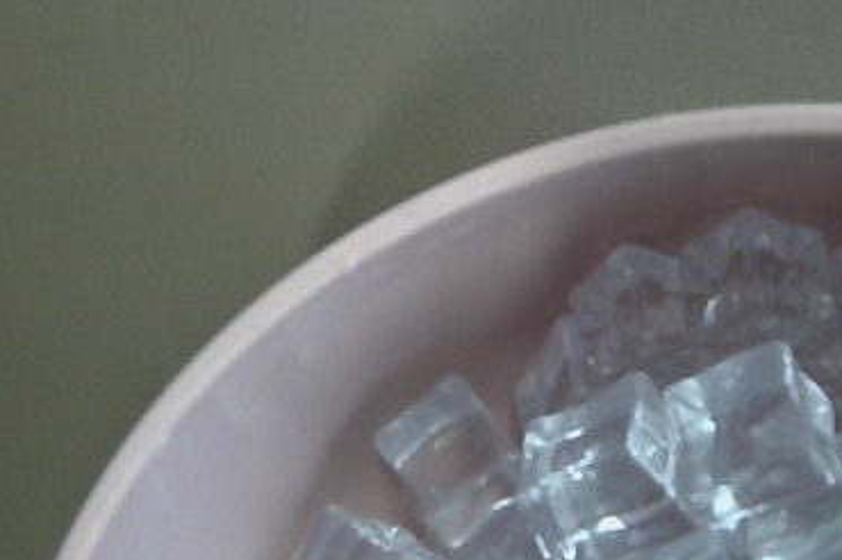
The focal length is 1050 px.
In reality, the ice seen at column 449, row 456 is 1.9 cm wide.
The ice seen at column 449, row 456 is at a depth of 18.6 cm.
